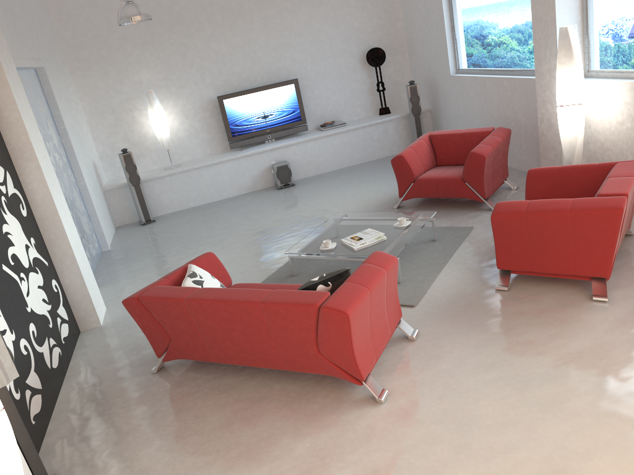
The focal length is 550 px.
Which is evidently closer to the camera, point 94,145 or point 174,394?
point 174,394

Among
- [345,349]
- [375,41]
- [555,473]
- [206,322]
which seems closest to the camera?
[555,473]

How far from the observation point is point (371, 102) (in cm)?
973

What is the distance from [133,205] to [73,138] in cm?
156

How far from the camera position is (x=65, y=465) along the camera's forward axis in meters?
3.44

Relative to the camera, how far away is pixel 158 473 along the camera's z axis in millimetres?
3200

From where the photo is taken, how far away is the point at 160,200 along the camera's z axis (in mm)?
8728

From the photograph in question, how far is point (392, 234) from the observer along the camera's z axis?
205 inches

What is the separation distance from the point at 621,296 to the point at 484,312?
964mm

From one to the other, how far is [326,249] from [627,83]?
3.21 m

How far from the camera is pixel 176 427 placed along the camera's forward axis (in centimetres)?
358

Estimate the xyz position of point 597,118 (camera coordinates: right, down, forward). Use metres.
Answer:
(2.87, -1.22, 5.62)

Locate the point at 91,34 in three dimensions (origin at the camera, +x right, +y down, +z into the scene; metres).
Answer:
(-3.43, -3.08, 8.35)

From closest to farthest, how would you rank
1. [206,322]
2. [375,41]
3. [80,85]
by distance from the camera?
[206,322] → [80,85] → [375,41]

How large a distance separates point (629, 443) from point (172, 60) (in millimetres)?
8099

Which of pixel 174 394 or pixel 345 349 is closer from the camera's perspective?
pixel 345 349

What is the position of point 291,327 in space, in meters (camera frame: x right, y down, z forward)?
(-0.16, 0.55, 3.36)

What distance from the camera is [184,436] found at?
3.47 m

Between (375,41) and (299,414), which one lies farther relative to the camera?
(375,41)

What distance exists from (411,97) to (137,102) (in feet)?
14.4

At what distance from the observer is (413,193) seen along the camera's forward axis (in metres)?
6.50

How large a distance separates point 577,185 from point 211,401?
3.45 metres

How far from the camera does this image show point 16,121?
460 cm
